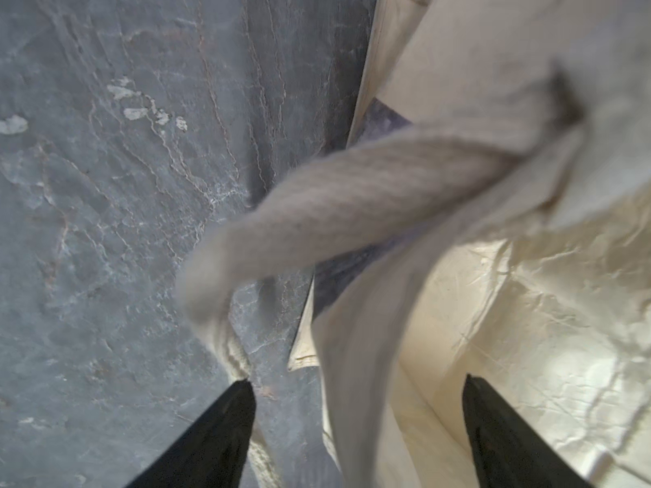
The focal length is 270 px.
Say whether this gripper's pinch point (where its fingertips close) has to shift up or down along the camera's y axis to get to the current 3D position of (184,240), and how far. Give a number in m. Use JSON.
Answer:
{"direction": "up", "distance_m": 0.052}

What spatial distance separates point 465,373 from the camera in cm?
27.9

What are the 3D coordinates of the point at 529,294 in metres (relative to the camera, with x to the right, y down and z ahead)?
(0.186, 0.043, 0.232)

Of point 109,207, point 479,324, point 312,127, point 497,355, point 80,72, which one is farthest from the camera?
point 479,324

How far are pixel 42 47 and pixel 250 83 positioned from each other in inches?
3.63

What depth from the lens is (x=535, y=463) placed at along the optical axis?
0.187ft

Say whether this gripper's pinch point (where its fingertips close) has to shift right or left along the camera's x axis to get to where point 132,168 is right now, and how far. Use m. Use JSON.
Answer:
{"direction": "left", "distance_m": 0.117}

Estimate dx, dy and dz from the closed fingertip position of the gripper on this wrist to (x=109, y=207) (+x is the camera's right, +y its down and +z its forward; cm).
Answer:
(-12.9, -6.9, 7.3)

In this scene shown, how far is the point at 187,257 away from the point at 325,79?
0.158 metres

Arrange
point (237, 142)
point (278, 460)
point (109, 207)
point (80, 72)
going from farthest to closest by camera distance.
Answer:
point (278, 460), point (237, 142), point (109, 207), point (80, 72)

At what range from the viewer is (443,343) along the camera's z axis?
1.003ft

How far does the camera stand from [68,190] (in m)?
0.155

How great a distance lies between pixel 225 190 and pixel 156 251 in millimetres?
57

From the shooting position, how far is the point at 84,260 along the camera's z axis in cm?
17.1

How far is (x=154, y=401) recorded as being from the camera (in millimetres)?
233

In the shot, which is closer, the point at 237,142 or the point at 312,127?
the point at 237,142

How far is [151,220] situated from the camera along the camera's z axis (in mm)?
182

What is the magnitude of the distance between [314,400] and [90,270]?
0.986 ft

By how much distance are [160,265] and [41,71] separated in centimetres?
10.6

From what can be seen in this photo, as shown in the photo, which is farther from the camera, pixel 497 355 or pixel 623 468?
pixel 497 355

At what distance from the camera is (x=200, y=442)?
70 mm

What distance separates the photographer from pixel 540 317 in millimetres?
221

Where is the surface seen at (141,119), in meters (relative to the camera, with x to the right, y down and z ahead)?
(-0.099, -0.064, 0.160)

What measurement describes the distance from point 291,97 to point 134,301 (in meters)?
0.168

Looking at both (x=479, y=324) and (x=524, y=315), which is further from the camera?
(x=479, y=324)

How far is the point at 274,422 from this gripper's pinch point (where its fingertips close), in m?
0.296

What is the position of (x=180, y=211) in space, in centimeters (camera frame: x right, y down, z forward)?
(-9.3, -2.0, 18.9)
